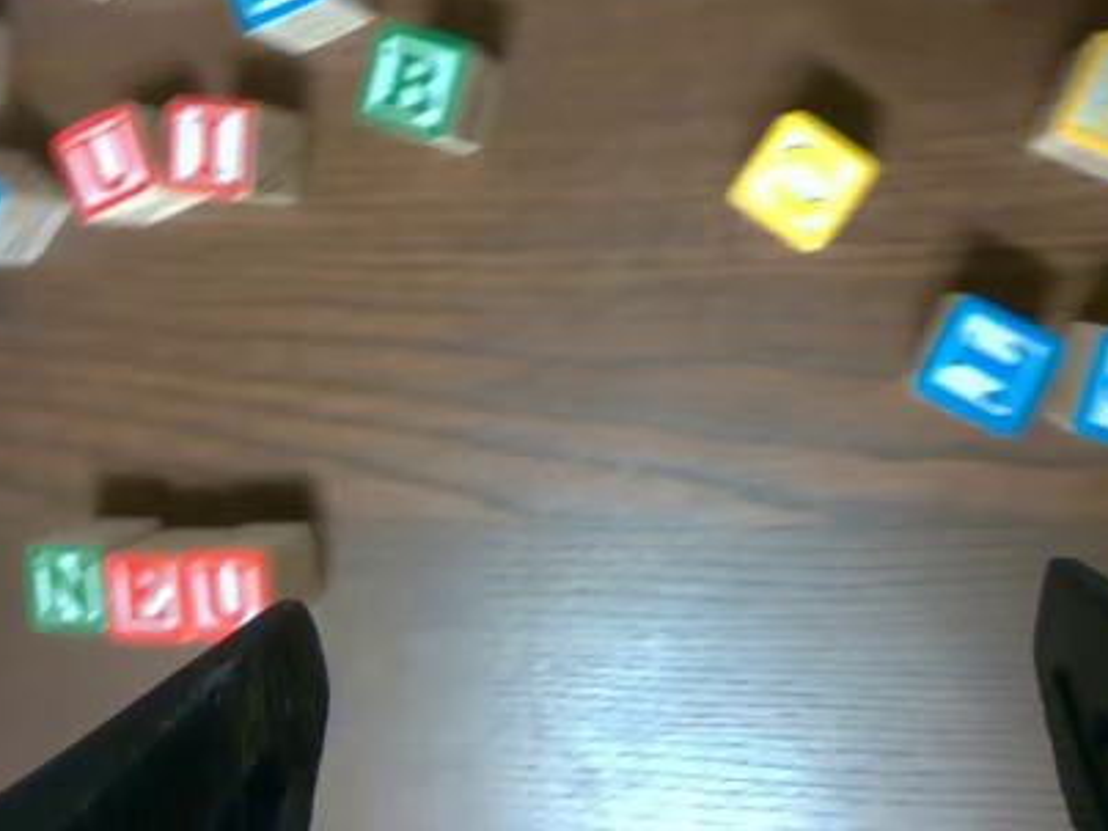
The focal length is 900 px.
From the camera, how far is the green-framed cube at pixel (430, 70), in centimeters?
About 26 centimeters
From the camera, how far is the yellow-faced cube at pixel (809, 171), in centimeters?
About 25 centimeters
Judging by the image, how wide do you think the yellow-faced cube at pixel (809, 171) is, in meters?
About 0.03 meters
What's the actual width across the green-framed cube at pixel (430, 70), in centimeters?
About 4 centimeters
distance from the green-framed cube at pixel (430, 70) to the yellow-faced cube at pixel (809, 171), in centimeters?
About 12 centimeters
